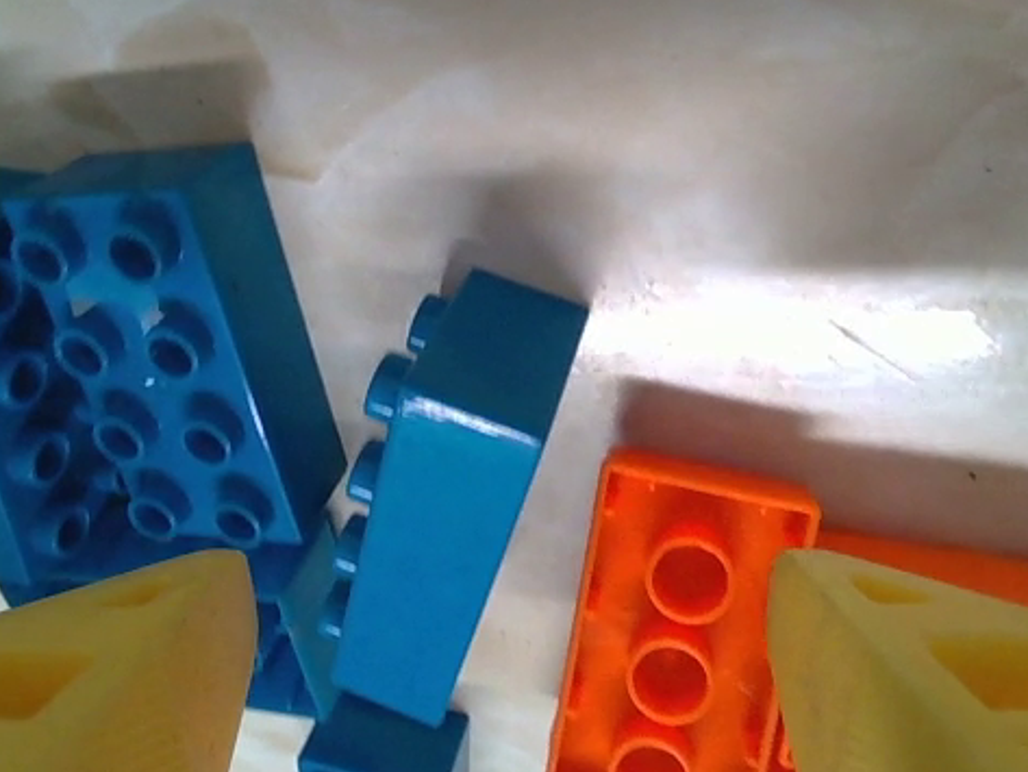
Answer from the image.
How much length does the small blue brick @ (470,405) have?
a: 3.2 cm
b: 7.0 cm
b
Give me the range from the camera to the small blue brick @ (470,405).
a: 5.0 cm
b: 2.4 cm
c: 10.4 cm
c
